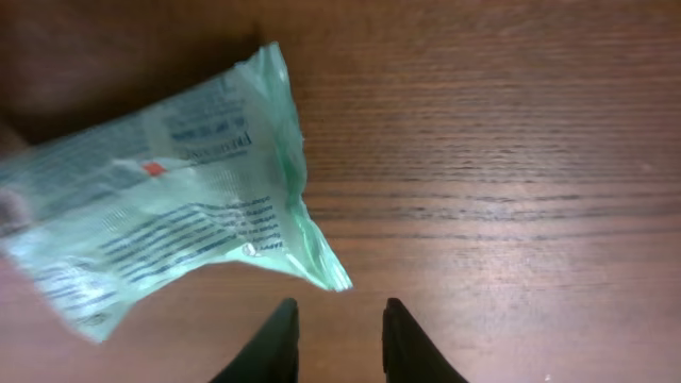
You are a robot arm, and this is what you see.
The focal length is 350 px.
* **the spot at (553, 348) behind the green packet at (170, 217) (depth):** 81 millimetres
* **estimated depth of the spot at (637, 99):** 126 millimetres
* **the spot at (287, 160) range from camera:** 111 millimetres
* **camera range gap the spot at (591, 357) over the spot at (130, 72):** 71 millimetres
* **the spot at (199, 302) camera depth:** 172 millimetres
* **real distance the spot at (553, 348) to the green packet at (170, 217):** 205 millimetres
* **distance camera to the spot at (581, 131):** 131 millimetres
